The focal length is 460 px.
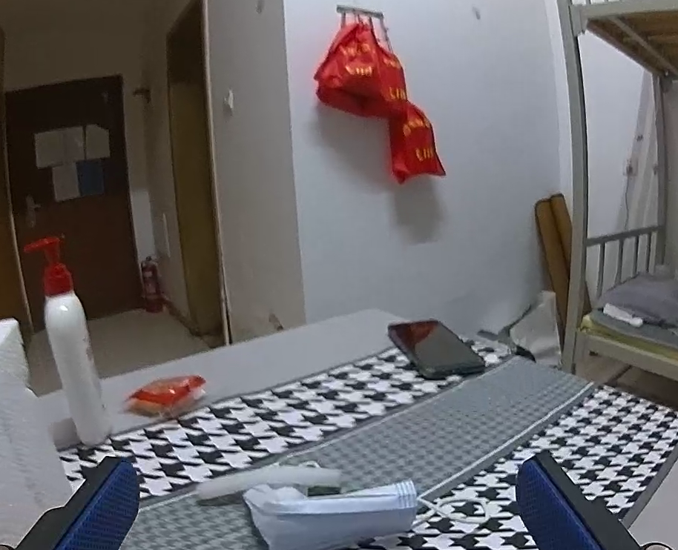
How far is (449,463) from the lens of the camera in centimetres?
33.6

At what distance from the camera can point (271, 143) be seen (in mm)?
1571

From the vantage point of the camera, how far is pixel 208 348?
271.8 cm

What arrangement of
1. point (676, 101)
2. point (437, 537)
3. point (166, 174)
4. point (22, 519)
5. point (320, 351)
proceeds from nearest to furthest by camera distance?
point (22, 519), point (437, 537), point (320, 351), point (676, 101), point (166, 174)

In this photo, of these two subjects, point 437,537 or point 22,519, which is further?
point 437,537

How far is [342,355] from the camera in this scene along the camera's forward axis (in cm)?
56.7

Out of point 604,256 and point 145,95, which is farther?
point 145,95

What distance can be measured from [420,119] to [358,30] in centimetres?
39.3

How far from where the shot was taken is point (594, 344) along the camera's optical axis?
4.310ft

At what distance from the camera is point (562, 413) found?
1.276 feet

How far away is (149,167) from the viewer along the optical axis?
346.3cm

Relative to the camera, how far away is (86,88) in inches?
125.02

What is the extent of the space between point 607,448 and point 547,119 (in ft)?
7.501

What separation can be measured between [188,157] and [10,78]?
197.6 cm

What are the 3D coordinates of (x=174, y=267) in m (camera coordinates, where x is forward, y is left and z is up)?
(3.148, 1.178, 0.067)

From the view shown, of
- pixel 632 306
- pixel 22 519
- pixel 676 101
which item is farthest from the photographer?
pixel 676 101

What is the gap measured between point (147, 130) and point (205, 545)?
365.3 cm

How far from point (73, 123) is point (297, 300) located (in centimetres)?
291.9

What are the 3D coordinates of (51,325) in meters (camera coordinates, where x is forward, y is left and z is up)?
(0.350, 0.257, -0.039)

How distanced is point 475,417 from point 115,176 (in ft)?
12.386

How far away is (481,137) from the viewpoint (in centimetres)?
190.6

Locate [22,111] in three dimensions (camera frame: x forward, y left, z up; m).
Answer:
(2.907, 2.540, 1.422)

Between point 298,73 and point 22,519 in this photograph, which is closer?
point 22,519
